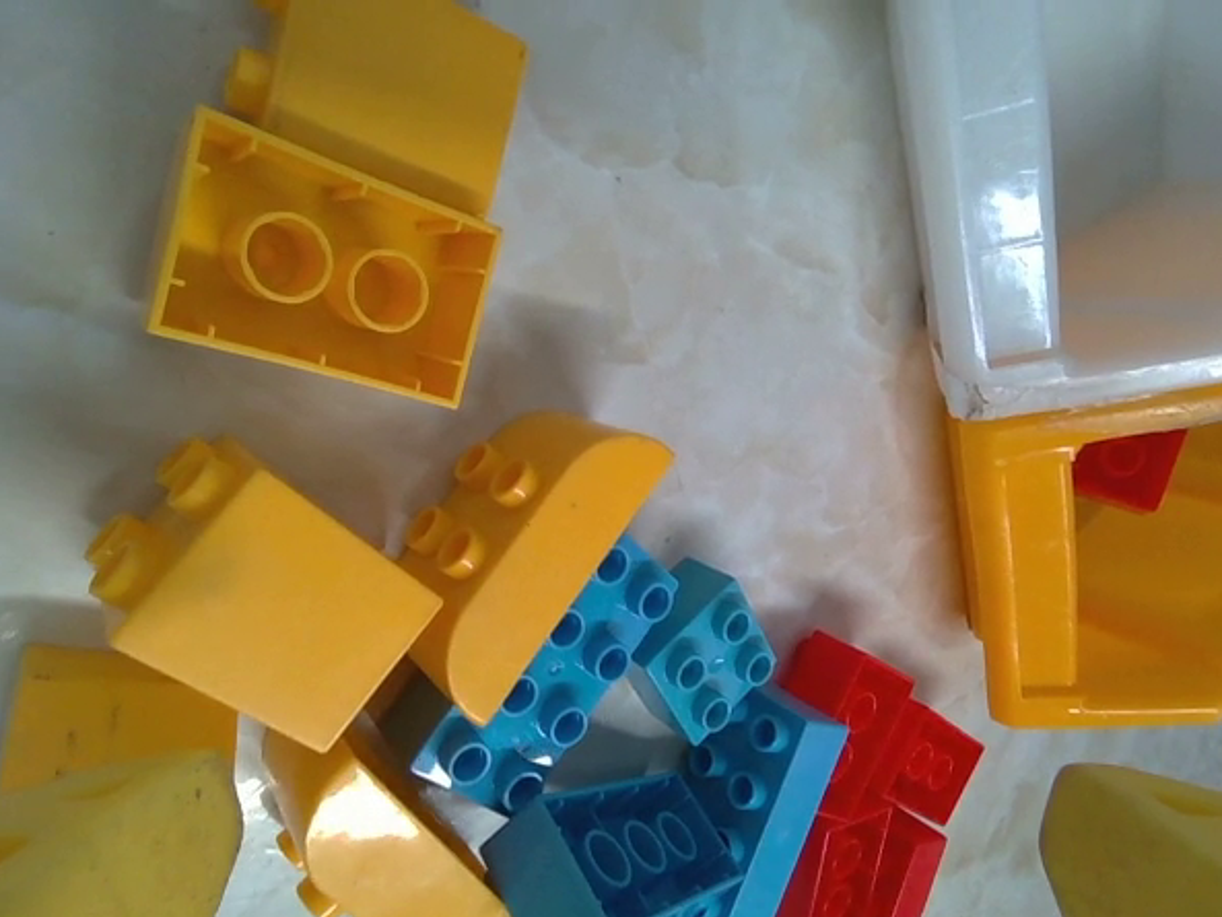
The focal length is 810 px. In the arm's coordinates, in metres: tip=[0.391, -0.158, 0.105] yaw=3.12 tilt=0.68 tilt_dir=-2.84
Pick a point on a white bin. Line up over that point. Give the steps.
White bin: at (979, 207)
Spot straight below the gripper: (433, 633)
Gap right in the image ≈ 0.137 m
Gap up in the image ≈ 0.077 m
Image right, in the arm's axes = (cos(yaw), sin(yaw)) = (cos(3.12), sin(3.12)) = (-1.000, 0.022)
Image up, in the arm's axes = (-sin(yaw), cos(yaw)) = (-0.022, -1.000)
Move = gap right * image right + gap up * image up = 0.137 * (-1.000, 0.022) + 0.077 * (-0.022, -1.000) = (-0.139, -0.074) m
Target = tip + move = (0.391, -0.158) + (-0.139, -0.074) = (0.252, -0.232) m
Distance to move = sqrt((-0.139)^2 + (-0.074)^2) = 0.157 m
Lined up before moving (within 0.02 m)? 0.157 >= 0.02, so no
